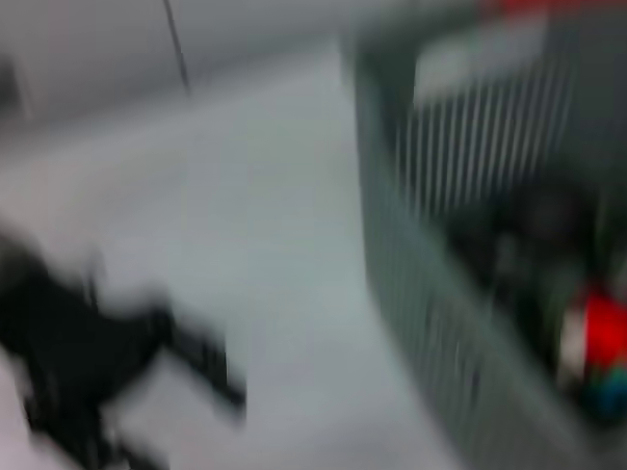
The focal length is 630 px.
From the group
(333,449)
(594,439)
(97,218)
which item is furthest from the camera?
(97,218)

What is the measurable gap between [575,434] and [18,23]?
0.665 m

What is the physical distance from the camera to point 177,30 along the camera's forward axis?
2.415 ft

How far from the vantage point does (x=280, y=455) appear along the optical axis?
454 millimetres

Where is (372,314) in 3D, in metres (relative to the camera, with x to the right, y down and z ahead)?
(0.050, 0.067, 0.528)

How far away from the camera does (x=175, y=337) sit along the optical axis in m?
0.389

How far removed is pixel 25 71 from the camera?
717 millimetres

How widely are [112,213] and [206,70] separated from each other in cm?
23.9

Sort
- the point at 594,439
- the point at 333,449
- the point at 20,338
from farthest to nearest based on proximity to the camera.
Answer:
the point at 333,449, the point at 20,338, the point at 594,439

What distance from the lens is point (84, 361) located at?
358mm

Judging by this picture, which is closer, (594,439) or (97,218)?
(594,439)

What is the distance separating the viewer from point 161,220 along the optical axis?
629 mm

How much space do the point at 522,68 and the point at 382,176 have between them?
0.190m

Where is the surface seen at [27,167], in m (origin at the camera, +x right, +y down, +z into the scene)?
(-0.315, -0.074, 0.706)

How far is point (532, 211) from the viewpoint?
53.9 cm

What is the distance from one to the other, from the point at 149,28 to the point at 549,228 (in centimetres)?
48.8

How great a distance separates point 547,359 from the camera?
467 millimetres

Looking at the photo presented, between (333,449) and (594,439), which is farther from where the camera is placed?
(333,449)

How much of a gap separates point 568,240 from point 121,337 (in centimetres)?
36.4

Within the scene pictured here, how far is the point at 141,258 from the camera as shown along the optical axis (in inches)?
23.53

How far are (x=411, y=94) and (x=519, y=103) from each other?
0.348ft

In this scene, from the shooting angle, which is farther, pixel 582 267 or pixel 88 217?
pixel 88 217

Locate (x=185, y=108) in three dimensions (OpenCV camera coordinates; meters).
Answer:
(-0.152, -0.151, 0.756)
